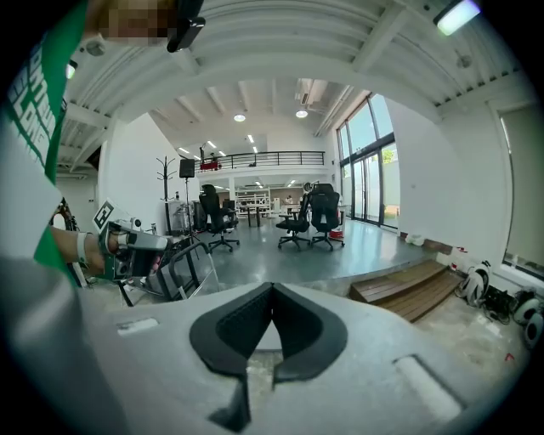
What's the depth of the spot at column 392, row 218 in this frame?
Answer: roughly 2.89 meters
If I'm looking through this camera, how far away is the spot at column 163, row 204?
Answer: roughly 2.95 meters
How much distance separates the camera from the spot at column 381, row 233?
Answer: roughly 2.77 meters
The spot at column 376, row 208 vs the spot at column 342, row 175: is the first one farther from the camera? Reply YES or NO.
Answer: NO
what is distance of the spot at column 308, row 155 to the camera
Answer: roughly 6.35 meters
What is the distance between the camera and the spot at column 359, row 194?
Answer: roughly 4.39 meters
How long would a straight line from the spot at column 359, row 194 to the spot at column 163, row 204 be?
Answer: roughly 6.57 meters
Please estimate how far the spot at column 381, row 233 lies from the spot at column 376, row 208.
Answer: roughly 1.20 meters
